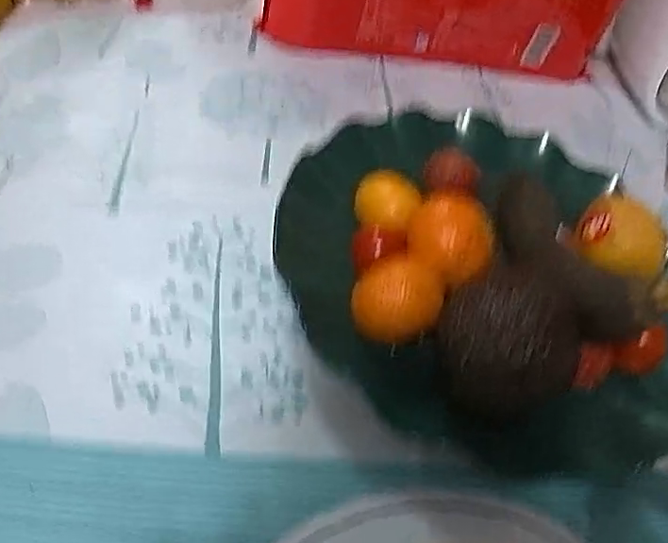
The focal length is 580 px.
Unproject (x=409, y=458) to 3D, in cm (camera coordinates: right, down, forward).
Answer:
(3.1, 7.7, 23.1)

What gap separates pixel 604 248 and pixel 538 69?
250 mm

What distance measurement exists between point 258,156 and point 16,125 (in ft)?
0.56

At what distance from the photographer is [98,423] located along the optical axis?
219mm

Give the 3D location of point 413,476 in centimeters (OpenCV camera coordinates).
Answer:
(3.3, 8.3, 22.5)

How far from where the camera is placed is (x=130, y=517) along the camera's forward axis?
0.646ft

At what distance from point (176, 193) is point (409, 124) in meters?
0.14

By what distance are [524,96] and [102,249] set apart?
349 mm

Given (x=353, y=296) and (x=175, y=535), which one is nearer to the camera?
(x=175, y=535)

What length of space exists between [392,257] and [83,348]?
146mm

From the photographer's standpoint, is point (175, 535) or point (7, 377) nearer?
point (175, 535)

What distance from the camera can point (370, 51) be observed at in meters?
0.44

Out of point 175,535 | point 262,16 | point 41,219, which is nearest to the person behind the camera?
point 175,535

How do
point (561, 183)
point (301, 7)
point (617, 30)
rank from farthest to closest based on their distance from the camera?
point (617, 30) → point (301, 7) → point (561, 183)

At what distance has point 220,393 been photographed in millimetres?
237

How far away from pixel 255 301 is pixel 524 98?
30.8cm

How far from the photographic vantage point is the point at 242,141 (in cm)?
35.0

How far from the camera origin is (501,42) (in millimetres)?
440

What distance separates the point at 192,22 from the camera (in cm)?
45.6

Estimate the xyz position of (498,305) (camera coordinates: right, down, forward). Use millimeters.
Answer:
(63, 12, 216)

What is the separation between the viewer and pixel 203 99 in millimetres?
376

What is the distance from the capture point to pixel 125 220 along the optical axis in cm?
29.4

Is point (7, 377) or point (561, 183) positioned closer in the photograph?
point (7, 377)
